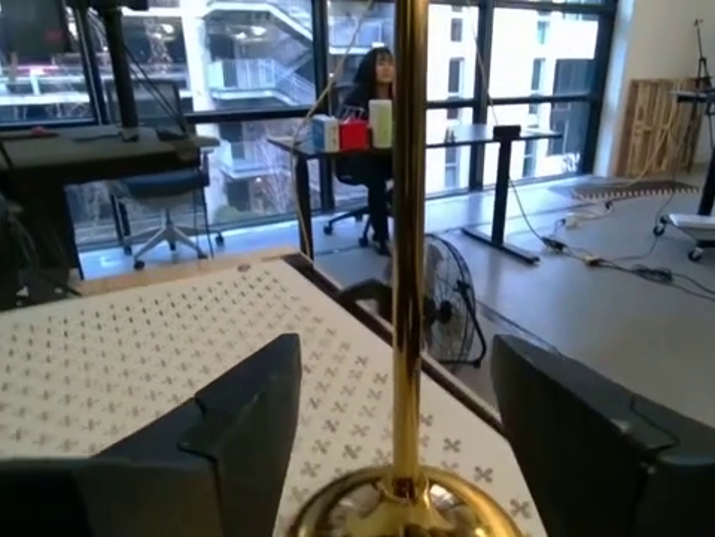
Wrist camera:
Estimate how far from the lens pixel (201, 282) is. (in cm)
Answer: 31.5
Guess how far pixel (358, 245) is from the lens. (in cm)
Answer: 340.6
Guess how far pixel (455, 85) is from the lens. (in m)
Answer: 4.263
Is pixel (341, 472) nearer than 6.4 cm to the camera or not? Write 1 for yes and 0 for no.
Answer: 0
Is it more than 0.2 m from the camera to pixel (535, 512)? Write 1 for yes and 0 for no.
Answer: 0
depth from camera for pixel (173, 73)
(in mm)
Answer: 3384
